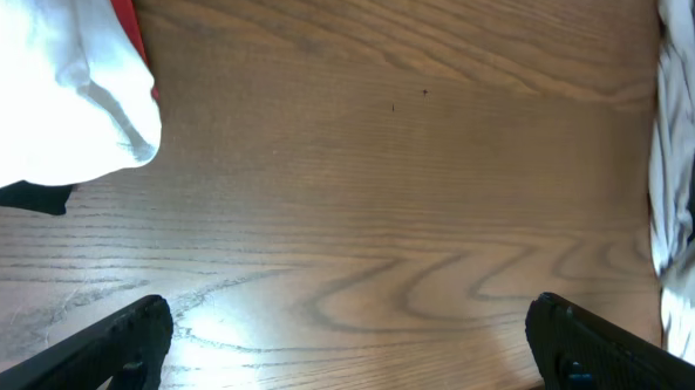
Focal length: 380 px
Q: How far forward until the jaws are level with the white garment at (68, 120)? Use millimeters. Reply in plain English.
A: The forward distance from the fingertips along the approach axis to the white garment at (68, 120) is 90 mm.
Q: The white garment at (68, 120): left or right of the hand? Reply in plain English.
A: The white garment at (68, 120) lies to the gripper's left.
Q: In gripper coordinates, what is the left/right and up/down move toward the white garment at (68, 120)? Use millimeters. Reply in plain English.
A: The alignment correction needed for the white garment at (68, 120) in the gripper's frame is 124 mm left and 22 mm up.
